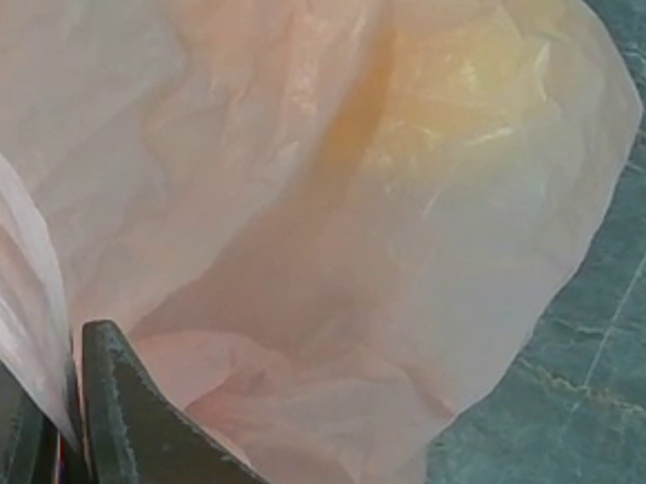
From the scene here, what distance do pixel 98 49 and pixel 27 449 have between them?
0.427 ft

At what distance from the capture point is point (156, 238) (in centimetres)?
20.2

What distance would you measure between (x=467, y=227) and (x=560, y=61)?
0.133ft

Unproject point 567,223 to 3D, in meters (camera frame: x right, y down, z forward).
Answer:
(0.051, -0.004, 0.229)

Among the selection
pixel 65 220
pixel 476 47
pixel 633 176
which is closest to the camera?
pixel 65 220

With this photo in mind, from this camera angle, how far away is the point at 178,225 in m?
0.205

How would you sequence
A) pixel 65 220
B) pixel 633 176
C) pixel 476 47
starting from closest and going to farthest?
pixel 65 220 → pixel 476 47 → pixel 633 176

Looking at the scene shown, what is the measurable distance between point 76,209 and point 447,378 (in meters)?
0.090

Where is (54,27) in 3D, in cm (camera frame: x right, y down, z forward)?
(-5.7, -4.6, 19.8)

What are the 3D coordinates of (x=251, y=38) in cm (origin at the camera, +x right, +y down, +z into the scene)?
(-1.6, -4.5, 21.5)

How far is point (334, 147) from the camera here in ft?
0.718

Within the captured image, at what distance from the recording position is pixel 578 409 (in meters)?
0.246

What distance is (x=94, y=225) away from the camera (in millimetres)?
195

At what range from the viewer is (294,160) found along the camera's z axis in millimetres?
216

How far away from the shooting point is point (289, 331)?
0.213 metres

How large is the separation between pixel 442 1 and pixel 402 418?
0.297ft

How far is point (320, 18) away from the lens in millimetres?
216

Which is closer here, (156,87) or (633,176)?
(156,87)

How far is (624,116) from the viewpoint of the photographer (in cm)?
23.4

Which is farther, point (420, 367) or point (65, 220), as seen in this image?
point (420, 367)

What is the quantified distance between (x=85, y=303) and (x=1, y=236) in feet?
0.217

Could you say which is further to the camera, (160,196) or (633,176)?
(633,176)

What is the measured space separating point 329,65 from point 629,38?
7.3 centimetres
